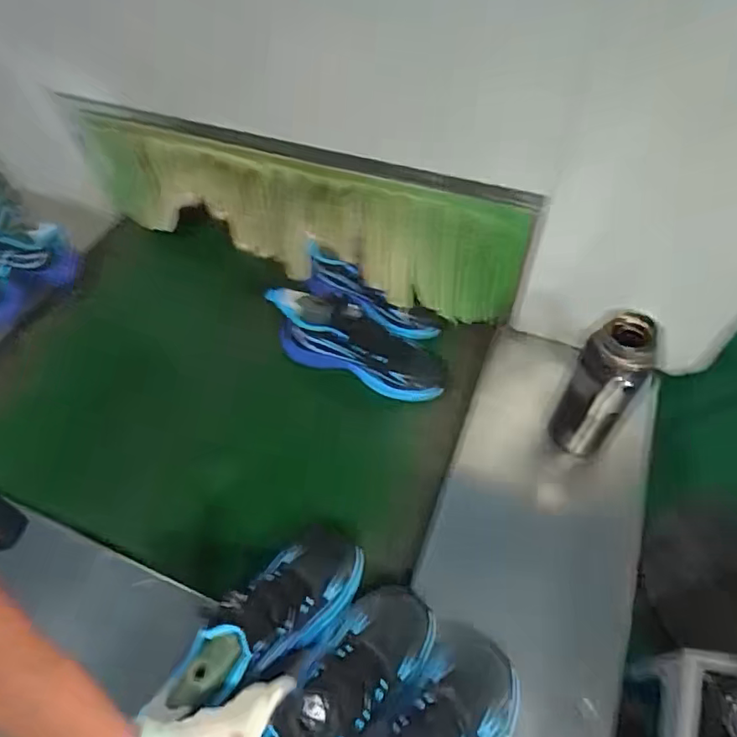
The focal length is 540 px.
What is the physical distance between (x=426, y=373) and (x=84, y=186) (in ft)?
2.41

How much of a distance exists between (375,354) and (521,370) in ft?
0.75

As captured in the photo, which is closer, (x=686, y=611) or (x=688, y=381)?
(x=688, y=381)

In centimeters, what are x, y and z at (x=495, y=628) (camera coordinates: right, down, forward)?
(14.5, 29.6, 63.4)

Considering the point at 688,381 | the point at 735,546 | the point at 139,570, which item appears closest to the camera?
the point at 139,570

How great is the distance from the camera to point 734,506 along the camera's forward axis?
115.4 centimetres

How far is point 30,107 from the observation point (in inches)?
34.34

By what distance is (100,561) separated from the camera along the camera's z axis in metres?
0.68

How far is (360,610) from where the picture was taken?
0.60 m

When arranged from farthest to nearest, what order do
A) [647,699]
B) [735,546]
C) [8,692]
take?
[735,546], [647,699], [8,692]

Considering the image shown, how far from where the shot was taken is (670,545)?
1.33 meters

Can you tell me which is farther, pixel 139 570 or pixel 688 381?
pixel 688 381

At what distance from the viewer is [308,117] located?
923 mm

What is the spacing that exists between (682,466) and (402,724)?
91.8 centimetres

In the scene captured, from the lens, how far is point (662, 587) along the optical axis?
142.4cm

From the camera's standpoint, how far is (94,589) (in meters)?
0.66

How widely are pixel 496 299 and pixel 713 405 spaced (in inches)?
20.06

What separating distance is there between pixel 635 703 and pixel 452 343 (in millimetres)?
543

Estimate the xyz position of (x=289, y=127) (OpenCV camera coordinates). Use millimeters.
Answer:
(-144, -441, 963)

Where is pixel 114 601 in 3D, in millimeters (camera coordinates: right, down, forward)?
(-305, 278, 653)

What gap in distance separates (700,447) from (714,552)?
0.34m

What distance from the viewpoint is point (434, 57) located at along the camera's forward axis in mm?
641
